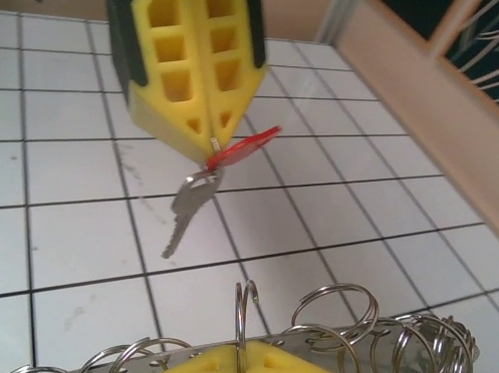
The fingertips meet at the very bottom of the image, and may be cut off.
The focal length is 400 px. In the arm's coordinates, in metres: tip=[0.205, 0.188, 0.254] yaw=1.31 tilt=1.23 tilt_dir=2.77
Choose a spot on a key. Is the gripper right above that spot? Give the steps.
Key: pixel (192, 196)
Going straight down, the gripper lands: below the picture
Gap right in the picture ~ -0.013 m
Gap up in the picture ~ 0.076 m
Picture right, in the arm's axes = (cos(yaw), sin(yaw)) = (cos(1.31), sin(1.31)) = (0.258, 0.966)
Picture up, in the arm's axes = (-sin(yaw), cos(yaw)) = (-0.966, 0.258)
Move = gap right * picture right + gap up * picture up = -0.013 * (0.258, 0.966) + 0.076 * (-0.966, 0.258) = (-0.077, 0.007) m
Target = tip + move = (0.205, 0.188) + (-0.077, 0.007) = (0.128, 0.195) m
Distance to move = sqrt((-0.077)**2 + 0.007**2) = 0.077 m
Lined up (within 0.02 m)? 0.077 >= 0.02, so no
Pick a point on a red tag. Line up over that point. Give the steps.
Red tag: pixel (237, 152)
Going straight down, the gripper lands: below the picture
Gap right in the picture ~ -0.001 m
Gap up in the picture ~ 0.081 m
Picture right, in the arm's axes = (cos(yaw), sin(yaw)) = (cos(1.31), sin(1.31)) = (0.258, 0.966)
Picture up, in the arm's axes = (-sin(yaw), cos(yaw)) = (-0.966, 0.258)
Move = gap right * picture right + gap up * picture up = -0.001 * (0.258, 0.966) + 0.081 * (-0.966, 0.258) = (-0.079, 0.020) m
Target = tip + move = (0.205, 0.188) + (-0.079, 0.020) = (0.126, 0.208) m
Distance to move = sqrt((-0.079)**2 + 0.020**2) = 0.081 m
Lined up already (within 0.02 m)? 0.081 >= 0.02, so no
